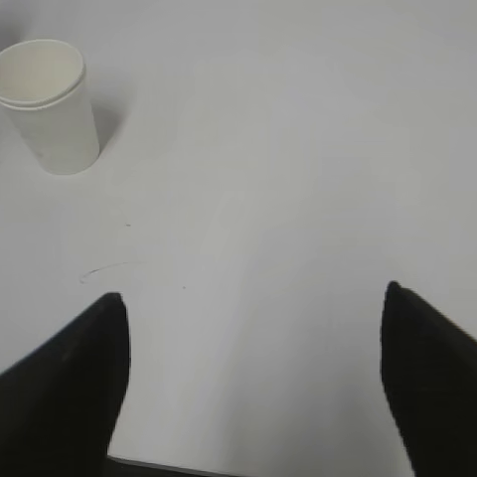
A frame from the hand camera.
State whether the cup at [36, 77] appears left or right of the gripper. I'm going with left.
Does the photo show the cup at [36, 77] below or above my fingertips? The cup at [36, 77] appears above the fingertips in the photo.
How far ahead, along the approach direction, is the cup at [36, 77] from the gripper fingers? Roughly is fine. 0.30 meters along the approach axis.
